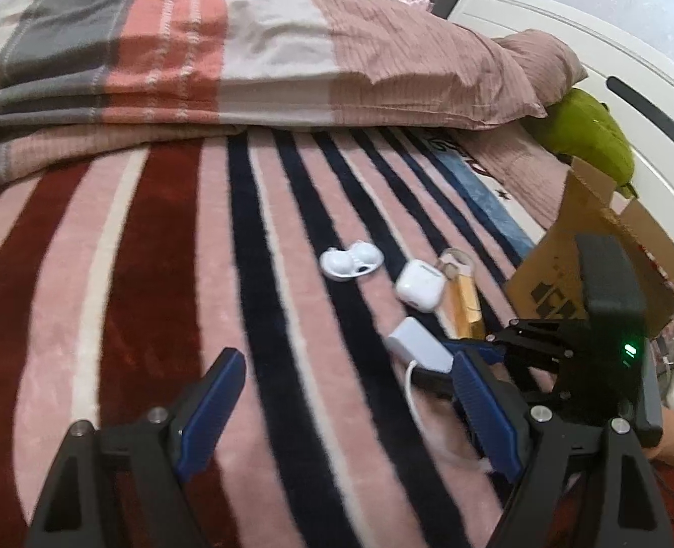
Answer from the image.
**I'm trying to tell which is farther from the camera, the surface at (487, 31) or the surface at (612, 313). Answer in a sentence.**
It would be the surface at (487, 31).

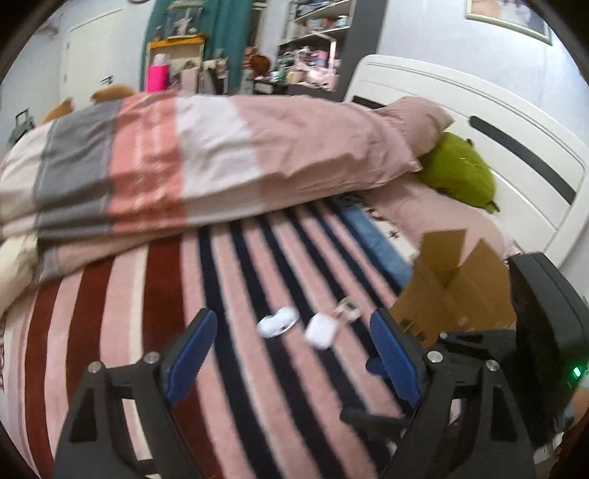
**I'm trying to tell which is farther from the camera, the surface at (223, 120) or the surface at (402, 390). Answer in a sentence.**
It would be the surface at (223, 120).

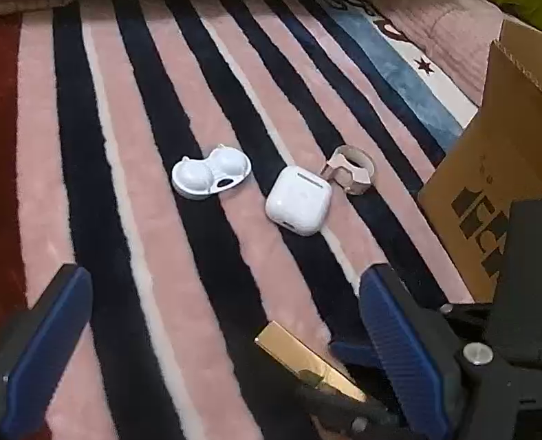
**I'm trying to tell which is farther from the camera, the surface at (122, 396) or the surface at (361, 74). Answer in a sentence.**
It would be the surface at (361, 74).

